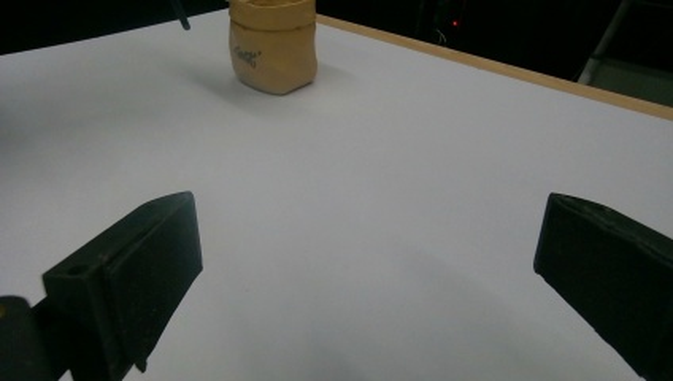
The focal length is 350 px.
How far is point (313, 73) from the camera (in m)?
0.331
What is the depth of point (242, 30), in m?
0.293
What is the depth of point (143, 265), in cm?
6.5
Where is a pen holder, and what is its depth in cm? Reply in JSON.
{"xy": [272, 29], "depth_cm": 28.1}
